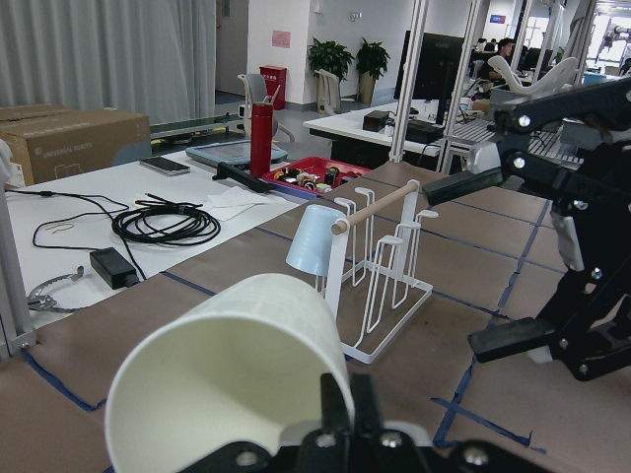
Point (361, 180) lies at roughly 49.4 inches from the camera.
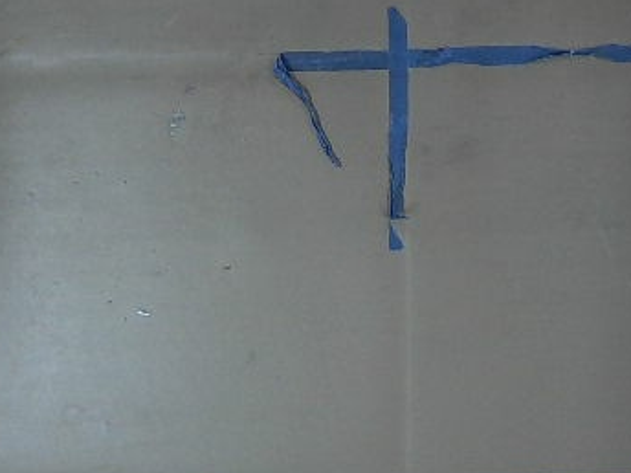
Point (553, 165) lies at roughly 17.8 inches from the camera.
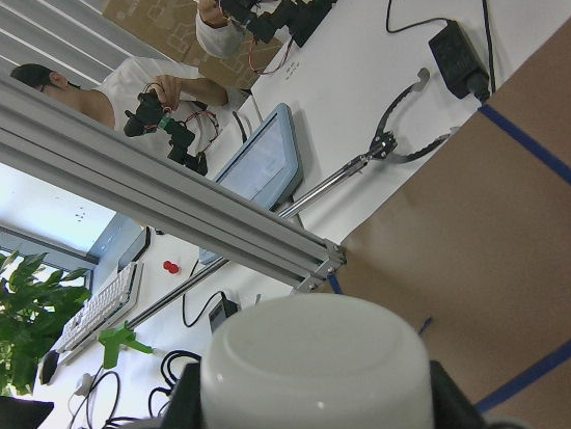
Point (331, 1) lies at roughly 39.0 inches from the camera.
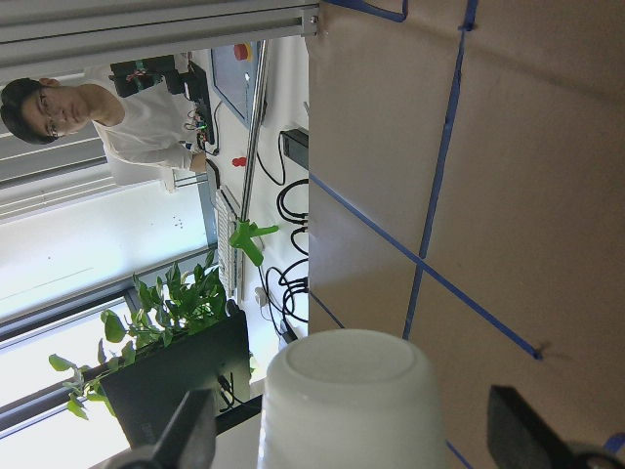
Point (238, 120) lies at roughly 39.6 inches from the camera.
